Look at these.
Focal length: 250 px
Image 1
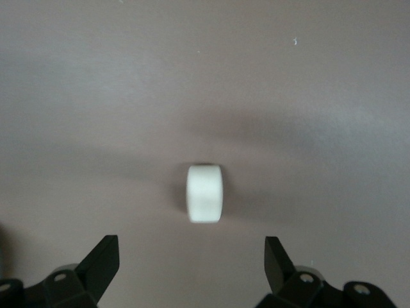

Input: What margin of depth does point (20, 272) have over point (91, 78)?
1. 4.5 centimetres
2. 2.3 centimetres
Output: 1.
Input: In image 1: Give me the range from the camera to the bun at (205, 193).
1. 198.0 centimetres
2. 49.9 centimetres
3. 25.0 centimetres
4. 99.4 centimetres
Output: 3.
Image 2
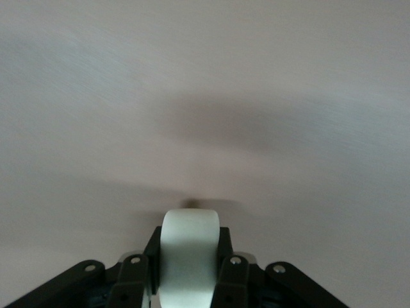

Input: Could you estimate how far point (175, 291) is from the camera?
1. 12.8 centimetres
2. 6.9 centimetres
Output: 1.
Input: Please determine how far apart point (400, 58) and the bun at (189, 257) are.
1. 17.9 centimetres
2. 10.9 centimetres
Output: 1.
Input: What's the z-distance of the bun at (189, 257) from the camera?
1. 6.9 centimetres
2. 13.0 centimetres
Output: 2.
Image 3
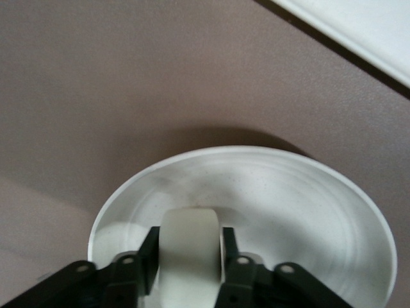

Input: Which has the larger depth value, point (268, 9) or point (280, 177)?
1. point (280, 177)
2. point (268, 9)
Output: 1.
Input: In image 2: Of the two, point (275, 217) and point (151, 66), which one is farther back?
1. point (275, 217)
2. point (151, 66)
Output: 1.
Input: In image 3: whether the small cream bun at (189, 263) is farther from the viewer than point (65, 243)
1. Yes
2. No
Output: 2.
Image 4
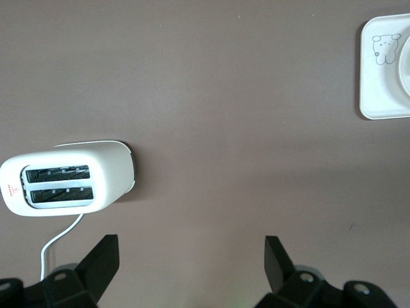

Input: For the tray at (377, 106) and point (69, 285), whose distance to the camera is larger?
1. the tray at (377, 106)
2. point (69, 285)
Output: 1.
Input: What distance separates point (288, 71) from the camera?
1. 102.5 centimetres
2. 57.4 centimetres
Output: 2.
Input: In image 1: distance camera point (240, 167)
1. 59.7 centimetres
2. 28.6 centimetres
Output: 2.
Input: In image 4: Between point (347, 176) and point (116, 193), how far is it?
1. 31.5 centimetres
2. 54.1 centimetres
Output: 2.
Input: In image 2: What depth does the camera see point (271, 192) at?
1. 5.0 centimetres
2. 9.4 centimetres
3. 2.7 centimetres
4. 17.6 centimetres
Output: 4.
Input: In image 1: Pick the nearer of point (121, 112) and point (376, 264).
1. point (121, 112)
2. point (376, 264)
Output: 1.
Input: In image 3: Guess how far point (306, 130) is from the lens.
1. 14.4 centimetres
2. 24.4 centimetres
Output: 1.
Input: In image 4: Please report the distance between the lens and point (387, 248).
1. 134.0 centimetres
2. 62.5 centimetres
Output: 2.
